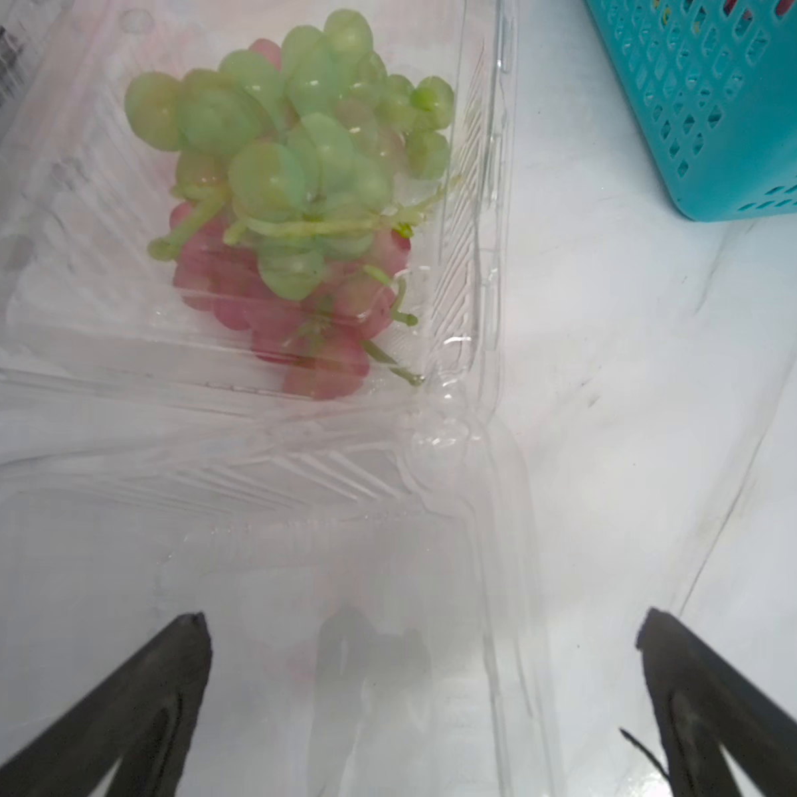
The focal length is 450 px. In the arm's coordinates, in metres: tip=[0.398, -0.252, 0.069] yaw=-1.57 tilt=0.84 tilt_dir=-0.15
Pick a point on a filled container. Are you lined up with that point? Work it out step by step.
Filled container: pixel (38, 206)
Where the gripper would land if lowered vertically: (400, 614)
Error right in the image ≈ -0.143 m
Error up in the image ≈ 0.138 m
Image right, in the arm's axes = (cos(yaw), sin(yaw)) = (cos(-1.57), sin(-1.57)) = (0.001, -1.000)
Image up, in the arm's axes = (-sin(yaw), cos(yaw)) = (1.000, 0.001)
Move = error right * image right + error up * image up = -0.143 * (0.001, -1.000) + 0.138 * (1.000, 0.001) = (0.138, 0.143) m
Goal = tip + move = (0.398, -0.252) + (0.138, 0.143) = (0.536, -0.109) m
Distance to move = sqrt(0.138^2 + 0.143^2) = 0.199 m
Lined up (within 0.02 m)? 0.199 >= 0.02, so no
